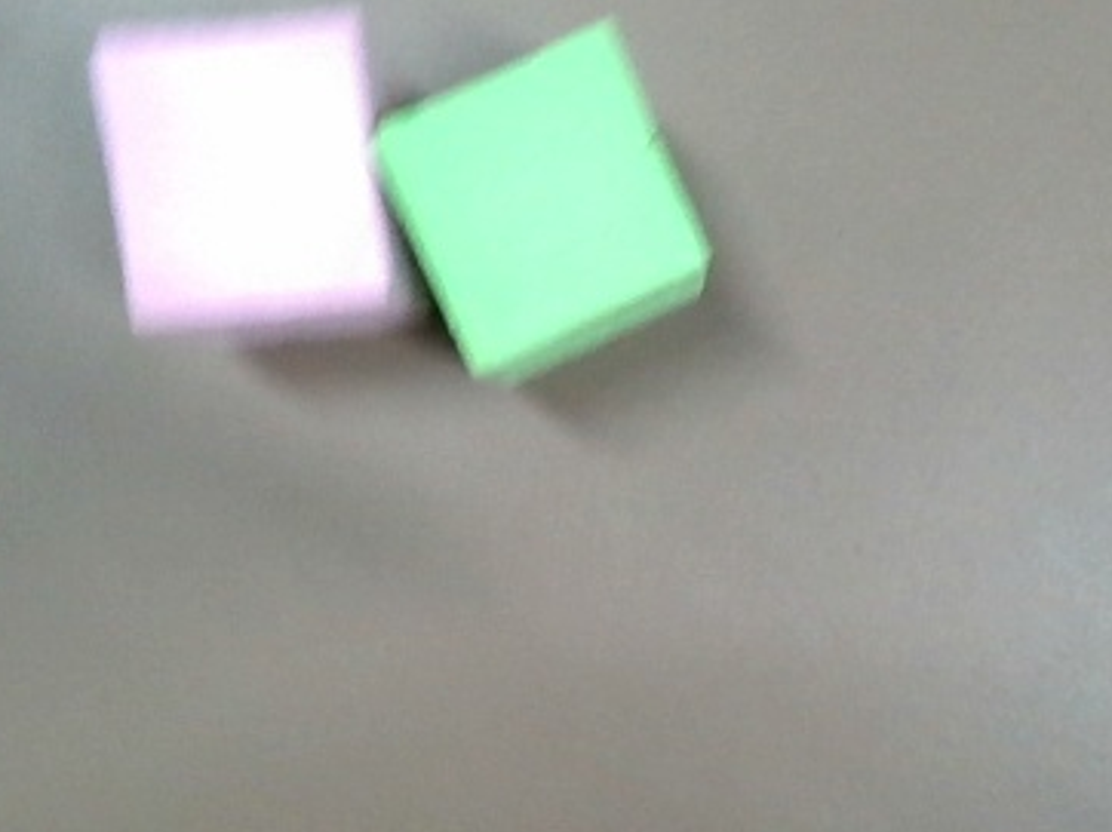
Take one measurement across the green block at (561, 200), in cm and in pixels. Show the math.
Real size ≈ 6.3 cm
Endpoints: (421, 263), (668, 153)
Apparent size = √((668 - 421)² + (263 - 153)²) = 270 px
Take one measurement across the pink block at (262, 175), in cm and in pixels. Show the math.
Real size ≈ 6.0 cm
Endpoints: (113, 199), (371, 158)
Apparent size = √((371 - 113)² + (199 - 158)²) = 261 px
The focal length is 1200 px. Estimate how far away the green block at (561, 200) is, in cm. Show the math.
Depth = focal length · real size / apparent size = 1200 · 6.3 / 270 = 28.0 cm
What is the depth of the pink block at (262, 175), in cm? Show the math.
Depth = focal length · real size / apparent size = 1200 · 6.0 / 261 = 27.6 cm
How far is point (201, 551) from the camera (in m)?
0.339
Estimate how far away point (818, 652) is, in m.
0.353
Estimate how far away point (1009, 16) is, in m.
0.334
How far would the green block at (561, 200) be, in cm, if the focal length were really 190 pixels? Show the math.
Depth = focal length · real size / apparent size = 190 · 6.3 / 270 = 4.4 cm
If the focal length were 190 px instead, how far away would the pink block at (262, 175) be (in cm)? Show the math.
Depth = focal length · real size / apparent size = 190 · 6.0 / 261 = 4.4 cm
